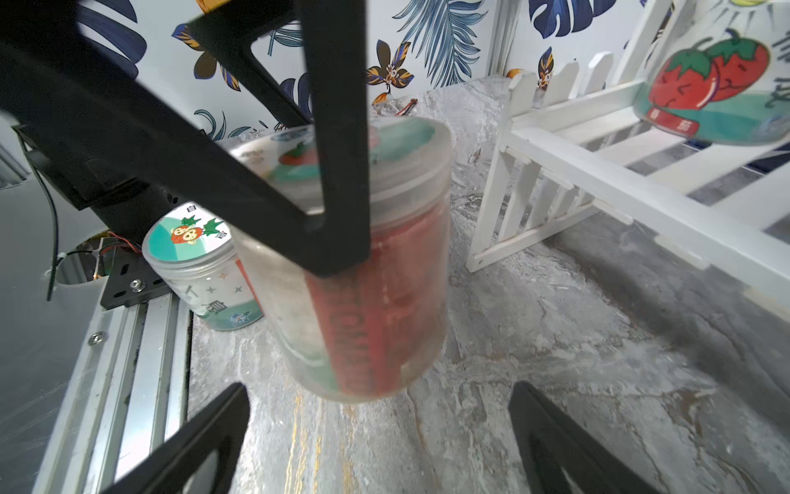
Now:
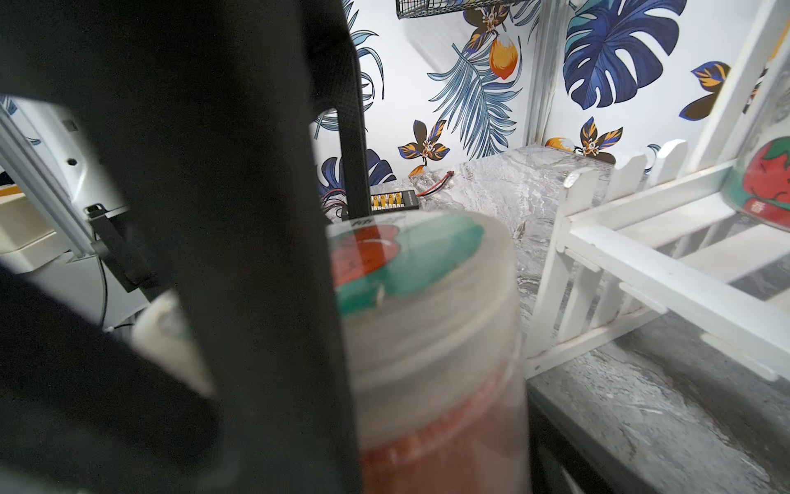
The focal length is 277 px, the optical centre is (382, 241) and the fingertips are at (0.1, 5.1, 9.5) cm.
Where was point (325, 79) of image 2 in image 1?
out of view
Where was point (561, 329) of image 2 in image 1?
[500, 233]
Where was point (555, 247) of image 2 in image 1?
[498, 149]
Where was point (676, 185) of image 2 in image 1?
[600, 95]
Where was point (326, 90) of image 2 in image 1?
out of view
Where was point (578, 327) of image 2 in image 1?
[514, 229]
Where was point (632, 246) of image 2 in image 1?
[559, 141]
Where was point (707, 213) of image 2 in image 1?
[620, 121]
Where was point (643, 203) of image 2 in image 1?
[573, 109]
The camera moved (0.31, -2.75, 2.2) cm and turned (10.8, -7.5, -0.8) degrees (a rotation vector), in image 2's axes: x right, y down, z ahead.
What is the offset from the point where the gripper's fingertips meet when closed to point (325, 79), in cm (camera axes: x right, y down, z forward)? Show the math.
Same point in image 1: out of view, so can't triangulate
Depth by eye ≈ 11.6 cm
Right of the camera ≈ -2.4 cm
Down from the camera ≈ -6.3 cm
From the fingertips = (right, down, depth) - fingertips = (-2.4, -6.3, 11.6) - (0.1, 5.1, 9.5) = (-2.5, -11.4, 2.1) cm
Between the fingers? no
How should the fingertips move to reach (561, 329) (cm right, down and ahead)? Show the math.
Same point in image 1: (500, 233)
Lens distortion: small, but non-square pixels can throw off triangulation
Depth by eye ≈ 23.6 cm
Right of the camera ≈ 15.3 cm
Down from the camera ≈ 7.0 cm
From the fingertips = (right, down, depth) - fingertips = (15.3, 7.0, 23.6) - (0.1, 5.1, 9.5) = (15.2, 1.9, 14.1) cm
Between the fingers? no
